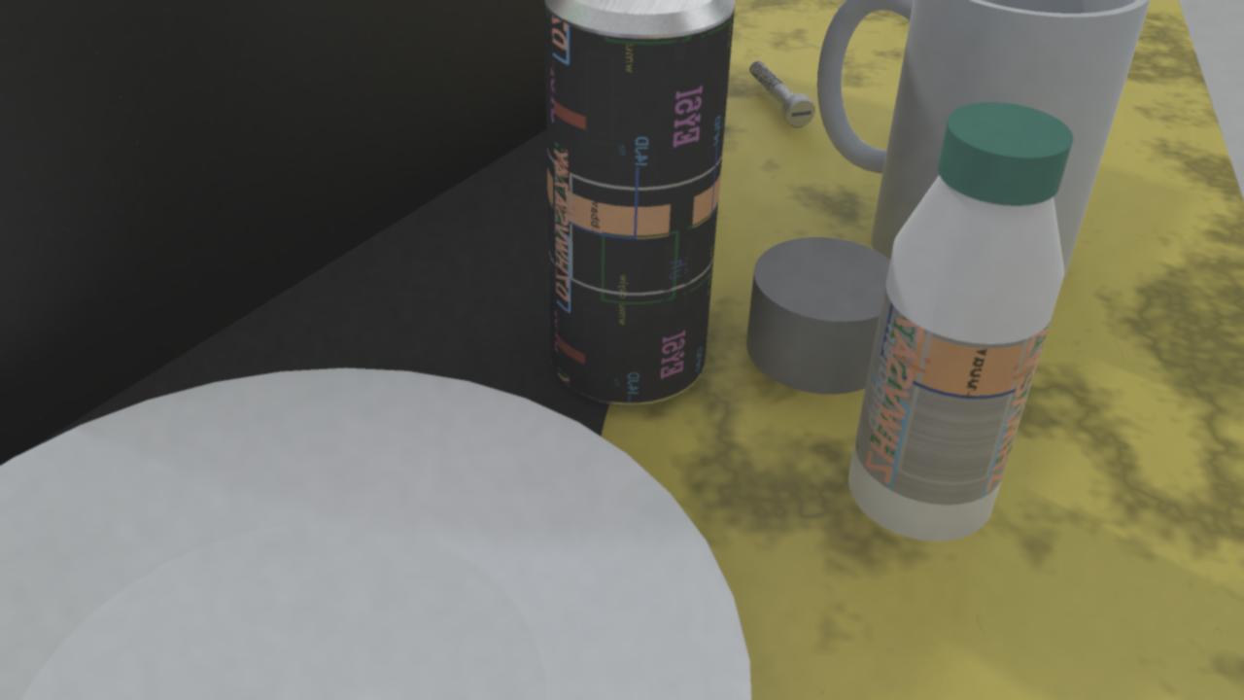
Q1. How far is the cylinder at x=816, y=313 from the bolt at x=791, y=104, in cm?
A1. ~19.6cm

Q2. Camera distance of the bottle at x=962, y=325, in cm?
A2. It's about 29.3cm away.

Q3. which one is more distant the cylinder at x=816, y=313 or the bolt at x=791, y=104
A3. The bolt is more distant.

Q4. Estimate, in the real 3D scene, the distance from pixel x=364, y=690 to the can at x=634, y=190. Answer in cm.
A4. I get 15.2cm.

